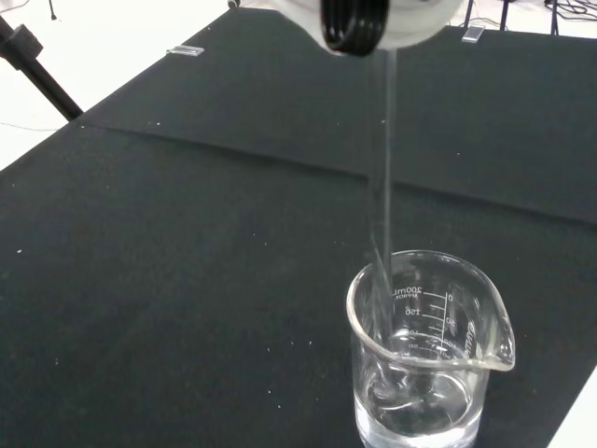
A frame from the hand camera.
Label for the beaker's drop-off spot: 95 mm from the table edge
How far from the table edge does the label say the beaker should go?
95 mm
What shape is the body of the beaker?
It is a cylinder with a spout at the rim.
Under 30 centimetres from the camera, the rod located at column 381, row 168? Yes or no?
no
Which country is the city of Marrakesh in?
Morocco
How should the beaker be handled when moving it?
Gently and upright, since it can break
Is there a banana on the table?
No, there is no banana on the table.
